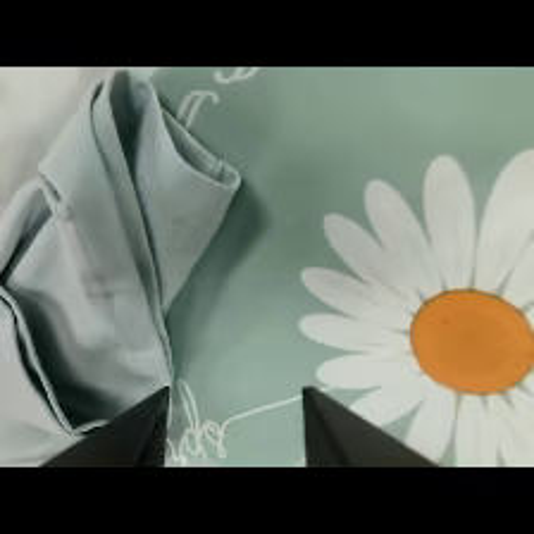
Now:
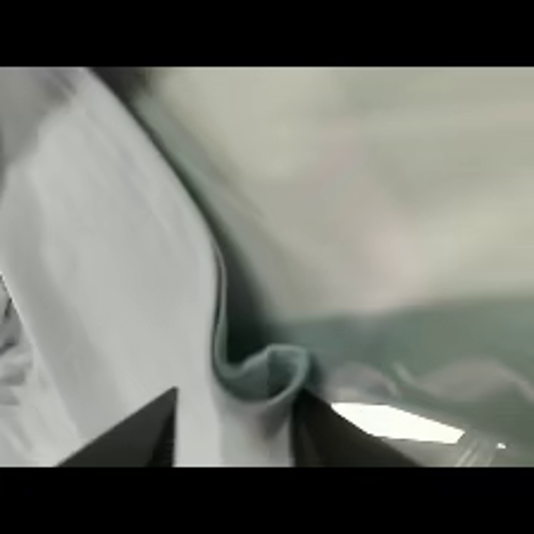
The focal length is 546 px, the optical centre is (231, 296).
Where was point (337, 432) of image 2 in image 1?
on the gripper
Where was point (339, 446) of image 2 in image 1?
on the gripper
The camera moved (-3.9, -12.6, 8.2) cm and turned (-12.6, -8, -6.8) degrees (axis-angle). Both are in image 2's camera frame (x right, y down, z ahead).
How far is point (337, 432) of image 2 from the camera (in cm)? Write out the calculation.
In image 1: it moves with the camera, so can't triangulate
Depth by eye ≈ 15.3 cm
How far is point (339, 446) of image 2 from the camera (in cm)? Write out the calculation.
In image 1: it moves with the camera, so can't triangulate
Depth by eye ≈ 14.5 cm
